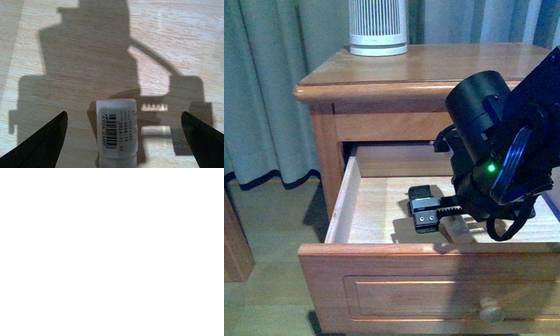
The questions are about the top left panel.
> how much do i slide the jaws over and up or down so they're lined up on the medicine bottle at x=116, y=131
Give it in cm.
left: 0.5 / down: 0.0
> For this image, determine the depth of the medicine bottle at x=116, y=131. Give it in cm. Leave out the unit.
8.9
